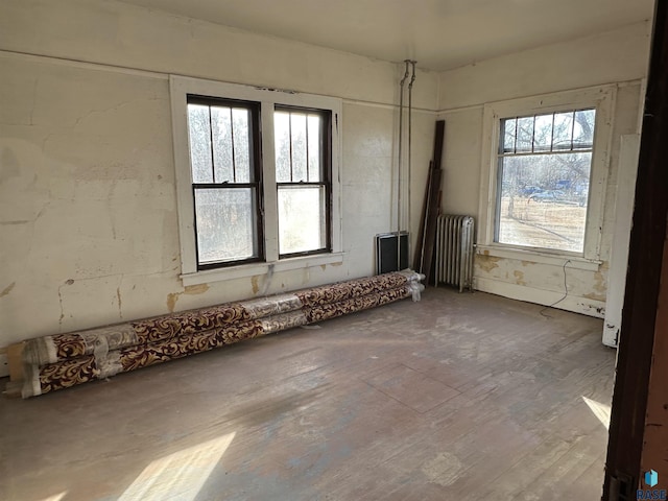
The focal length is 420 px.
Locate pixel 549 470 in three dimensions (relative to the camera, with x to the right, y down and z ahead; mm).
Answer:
(1151, 1173, 2260)

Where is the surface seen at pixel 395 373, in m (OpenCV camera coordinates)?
(0.49, 0.98, 3.37)

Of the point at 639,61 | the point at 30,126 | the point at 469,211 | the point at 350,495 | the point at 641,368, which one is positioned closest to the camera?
the point at 641,368

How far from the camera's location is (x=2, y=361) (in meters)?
3.25

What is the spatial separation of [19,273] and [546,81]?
17.7ft

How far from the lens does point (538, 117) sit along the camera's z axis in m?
4.89

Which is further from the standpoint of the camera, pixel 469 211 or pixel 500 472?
pixel 469 211

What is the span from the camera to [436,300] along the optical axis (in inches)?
211

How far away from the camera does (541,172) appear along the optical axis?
16.1 feet

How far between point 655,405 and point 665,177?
31 centimetres

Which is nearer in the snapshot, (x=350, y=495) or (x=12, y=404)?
(x=350, y=495)

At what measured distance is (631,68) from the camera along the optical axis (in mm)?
4082

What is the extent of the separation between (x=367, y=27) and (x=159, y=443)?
12.7 ft

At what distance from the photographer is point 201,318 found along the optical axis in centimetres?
378

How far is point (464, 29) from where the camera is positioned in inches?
163

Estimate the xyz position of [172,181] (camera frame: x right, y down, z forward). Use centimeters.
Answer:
(-147, -63, 385)

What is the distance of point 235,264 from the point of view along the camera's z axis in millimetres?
4348

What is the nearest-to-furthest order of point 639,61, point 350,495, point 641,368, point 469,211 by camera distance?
1. point 641,368
2. point 350,495
3. point 639,61
4. point 469,211

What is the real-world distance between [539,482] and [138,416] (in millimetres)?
2421

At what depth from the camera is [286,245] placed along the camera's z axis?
4762 mm

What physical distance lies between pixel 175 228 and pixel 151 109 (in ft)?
3.46

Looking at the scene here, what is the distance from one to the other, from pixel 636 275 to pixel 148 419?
292 cm
